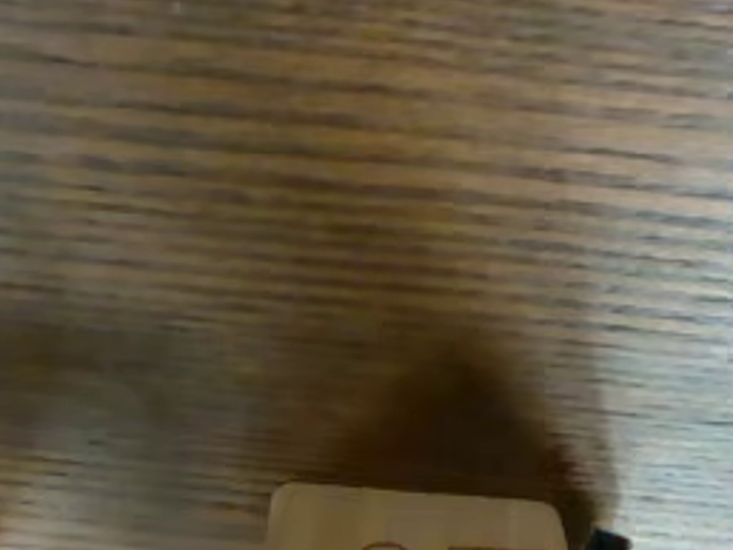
Q1. Along the viewing direction, how far away is the point at (x=323, y=497)? Round it. Spell it out.
A1. nine centimetres

Q2. Along the viewing direction, how far away is the point at (x=571, y=351)? Round it. Spell it out.
A2. nine centimetres

Q3. Along the viewing direction, how far away is the point at (x=129, y=44)? Round it. Spell it out.
A3. seven centimetres

Q4. Along the viewing direction, how far away is the point at (x=460, y=331)? Round it. Spell it out.
A4. nine centimetres

Q5. Along the viewing direction, how far away is the point at (x=463, y=297)? Round it. Spell it out.
A5. eight centimetres

